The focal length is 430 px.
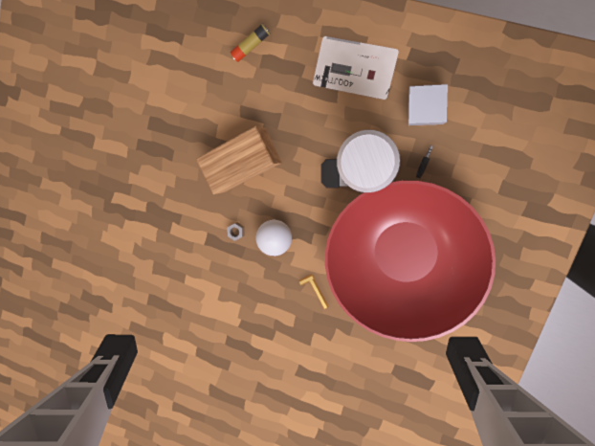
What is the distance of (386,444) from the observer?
0.547 meters

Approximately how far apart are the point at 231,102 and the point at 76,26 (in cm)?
23.2

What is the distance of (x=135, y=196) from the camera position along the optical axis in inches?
22.54

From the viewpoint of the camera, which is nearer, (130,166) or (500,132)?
(500,132)

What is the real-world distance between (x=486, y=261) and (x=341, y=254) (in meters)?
0.151

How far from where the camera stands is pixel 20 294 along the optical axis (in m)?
0.640

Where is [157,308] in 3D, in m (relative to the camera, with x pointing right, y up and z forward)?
(-0.192, -0.117, 0.592)

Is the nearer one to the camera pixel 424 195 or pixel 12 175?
pixel 424 195

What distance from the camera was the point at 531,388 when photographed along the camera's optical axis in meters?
1.205

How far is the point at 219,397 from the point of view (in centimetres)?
59.1

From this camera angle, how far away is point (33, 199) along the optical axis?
609 millimetres

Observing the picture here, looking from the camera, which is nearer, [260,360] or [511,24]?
[511,24]

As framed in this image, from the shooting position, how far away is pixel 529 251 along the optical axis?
18.72 inches

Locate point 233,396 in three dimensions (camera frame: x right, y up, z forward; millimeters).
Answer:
(-86, -235, 586)

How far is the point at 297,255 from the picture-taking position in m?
0.535

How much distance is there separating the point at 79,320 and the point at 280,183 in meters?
0.362

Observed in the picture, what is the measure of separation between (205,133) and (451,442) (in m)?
0.483
